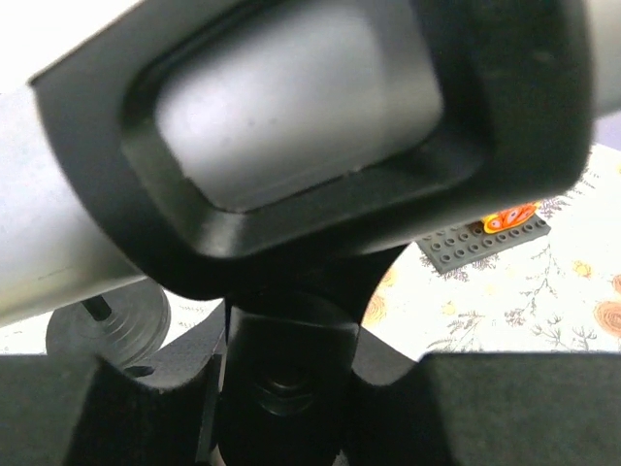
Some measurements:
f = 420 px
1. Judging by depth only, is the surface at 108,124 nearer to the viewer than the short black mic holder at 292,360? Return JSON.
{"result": true}
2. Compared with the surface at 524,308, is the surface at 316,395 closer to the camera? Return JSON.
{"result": true}
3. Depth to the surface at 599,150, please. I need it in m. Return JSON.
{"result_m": 0.521}
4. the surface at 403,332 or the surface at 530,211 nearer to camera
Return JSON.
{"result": "surface at 403,332"}
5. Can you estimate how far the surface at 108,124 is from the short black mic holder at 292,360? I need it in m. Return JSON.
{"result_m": 0.050}
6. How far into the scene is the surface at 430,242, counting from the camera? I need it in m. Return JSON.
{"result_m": 0.423}
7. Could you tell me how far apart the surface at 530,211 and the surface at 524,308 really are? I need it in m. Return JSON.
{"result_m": 0.102}
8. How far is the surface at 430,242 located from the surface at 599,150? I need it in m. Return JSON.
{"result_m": 0.273}
